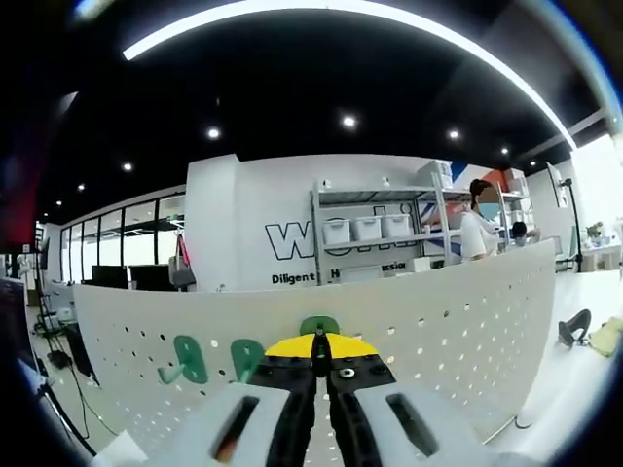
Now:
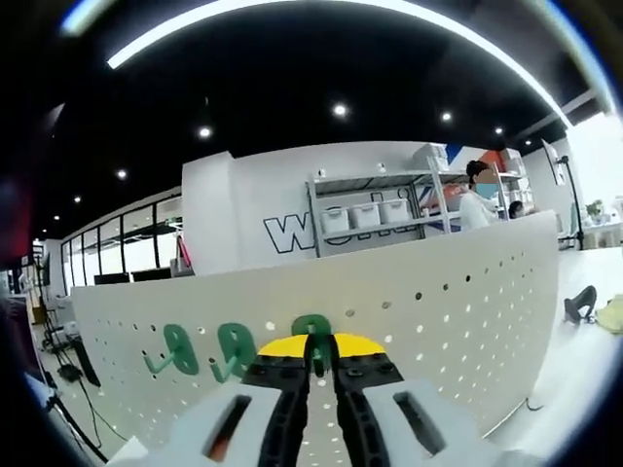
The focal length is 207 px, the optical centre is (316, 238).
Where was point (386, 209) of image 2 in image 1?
[388, 223]
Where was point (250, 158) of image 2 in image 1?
[257, 162]
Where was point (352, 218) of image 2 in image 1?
[354, 230]
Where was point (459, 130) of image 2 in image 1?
[466, 148]
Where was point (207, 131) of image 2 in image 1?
[216, 133]
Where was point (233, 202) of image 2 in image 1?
[236, 206]
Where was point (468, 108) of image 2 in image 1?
[475, 127]
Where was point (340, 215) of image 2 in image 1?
[342, 226]
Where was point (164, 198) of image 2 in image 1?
[168, 195]
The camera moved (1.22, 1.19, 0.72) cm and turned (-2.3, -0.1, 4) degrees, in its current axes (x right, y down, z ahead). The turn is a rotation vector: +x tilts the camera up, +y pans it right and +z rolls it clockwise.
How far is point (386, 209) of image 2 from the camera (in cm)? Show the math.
In image 1: (388, 223)
Lens distortion: small
Corrected for the turn = (388, 223) rotated by (2.3, 0.1, -4) degrees = (387, 210)
Disparity in x = 387 − 386 = 1 px, too small to triangulate
Estimated depth ≈ 206.3 cm
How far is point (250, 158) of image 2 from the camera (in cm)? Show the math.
In image 1: (257, 162)
Lens distortion: too large to triangulate
Estimated depth ≈ 263.9 cm
